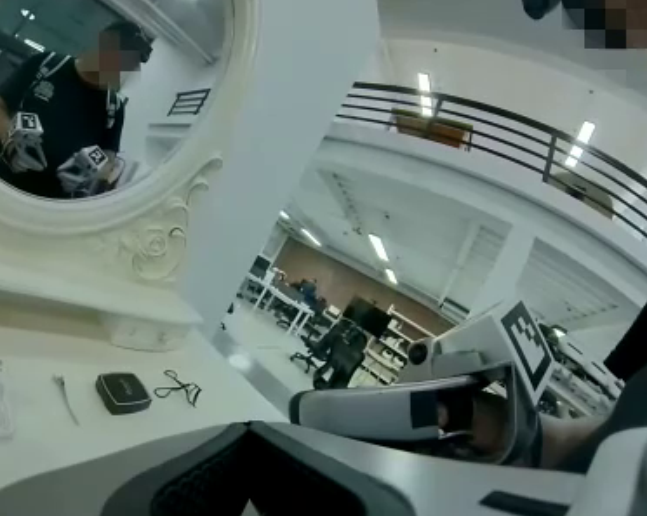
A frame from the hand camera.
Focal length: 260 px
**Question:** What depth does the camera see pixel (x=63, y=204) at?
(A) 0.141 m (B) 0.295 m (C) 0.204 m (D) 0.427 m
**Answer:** B

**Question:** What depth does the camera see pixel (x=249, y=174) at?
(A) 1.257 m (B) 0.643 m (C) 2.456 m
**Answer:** B

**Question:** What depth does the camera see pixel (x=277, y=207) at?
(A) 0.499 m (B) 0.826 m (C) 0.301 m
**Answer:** B

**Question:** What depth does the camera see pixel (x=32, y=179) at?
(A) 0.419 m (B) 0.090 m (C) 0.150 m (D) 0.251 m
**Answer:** D

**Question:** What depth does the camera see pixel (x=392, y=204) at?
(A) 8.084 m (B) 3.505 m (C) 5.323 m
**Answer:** B

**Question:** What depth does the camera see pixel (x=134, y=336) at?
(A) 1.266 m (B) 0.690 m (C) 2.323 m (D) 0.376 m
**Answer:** D

